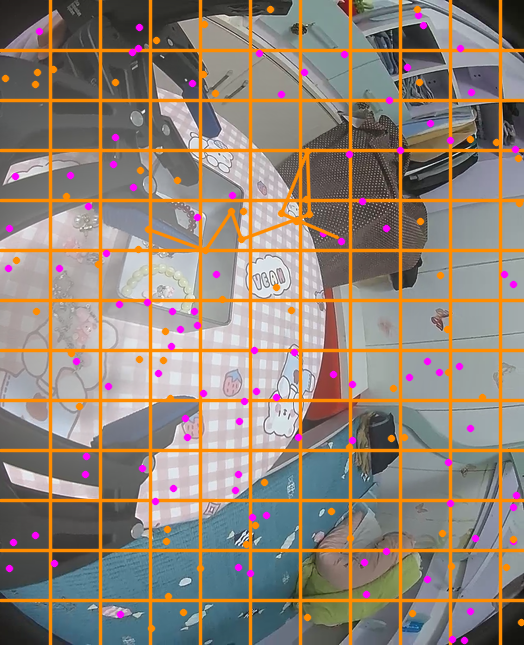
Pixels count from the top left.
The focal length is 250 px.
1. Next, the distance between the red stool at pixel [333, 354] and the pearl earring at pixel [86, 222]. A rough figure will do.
Around 1190 millimetres, point to point.
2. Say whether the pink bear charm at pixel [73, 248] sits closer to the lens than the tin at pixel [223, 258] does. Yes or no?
Yes
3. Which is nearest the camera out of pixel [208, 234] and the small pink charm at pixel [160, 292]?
I'd say the small pink charm at pixel [160, 292].
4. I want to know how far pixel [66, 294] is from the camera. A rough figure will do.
It's roughly 155 millimetres from the lens.
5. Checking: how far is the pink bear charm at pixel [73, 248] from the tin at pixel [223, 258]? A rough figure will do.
About 138 millimetres apart.
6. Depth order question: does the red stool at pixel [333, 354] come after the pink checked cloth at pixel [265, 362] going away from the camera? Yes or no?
Yes
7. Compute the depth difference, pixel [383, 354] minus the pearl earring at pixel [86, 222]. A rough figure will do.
Around 1180 millimetres, I think.
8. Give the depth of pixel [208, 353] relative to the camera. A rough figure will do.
The depth is 256 millimetres.
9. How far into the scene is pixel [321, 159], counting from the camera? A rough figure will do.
819 millimetres.
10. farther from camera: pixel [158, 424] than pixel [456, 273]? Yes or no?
No
